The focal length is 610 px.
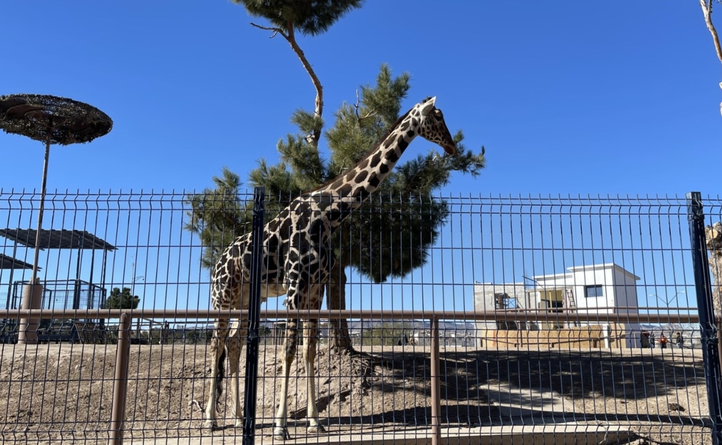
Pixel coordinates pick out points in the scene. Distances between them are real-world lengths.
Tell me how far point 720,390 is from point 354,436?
3.25 m

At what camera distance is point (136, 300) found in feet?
86.0

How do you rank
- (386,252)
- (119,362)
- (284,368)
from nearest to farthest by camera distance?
(119,362) → (284,368) → (386,252)

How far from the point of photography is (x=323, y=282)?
7.06 meters

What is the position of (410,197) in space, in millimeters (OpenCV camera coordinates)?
(459, -230, 5656)

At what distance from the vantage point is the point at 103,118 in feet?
54.5

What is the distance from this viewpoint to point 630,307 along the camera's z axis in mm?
5738

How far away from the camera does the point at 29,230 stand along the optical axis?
5.47m

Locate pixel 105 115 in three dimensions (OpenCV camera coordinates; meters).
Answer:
(-6.89, -2.88, 16.58)

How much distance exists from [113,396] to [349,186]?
4.06m

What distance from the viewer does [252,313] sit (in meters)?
5.36

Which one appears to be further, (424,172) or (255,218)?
(424,172)

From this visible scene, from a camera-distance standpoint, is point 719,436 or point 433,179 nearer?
point 719,436

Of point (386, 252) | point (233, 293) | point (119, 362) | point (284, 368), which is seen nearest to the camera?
point (119, 362)

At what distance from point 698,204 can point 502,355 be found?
6.03 m

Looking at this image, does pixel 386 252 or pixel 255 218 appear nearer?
pixel 255 218

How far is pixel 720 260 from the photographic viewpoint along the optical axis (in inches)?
405

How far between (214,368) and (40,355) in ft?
15.8

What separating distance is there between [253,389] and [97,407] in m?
4.38

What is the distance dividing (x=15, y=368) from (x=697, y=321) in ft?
31.4

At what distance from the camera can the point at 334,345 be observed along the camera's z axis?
10.7m

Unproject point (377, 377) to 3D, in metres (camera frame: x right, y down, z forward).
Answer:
(0.26, 2.43, 9.62)

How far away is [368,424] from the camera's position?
673cm
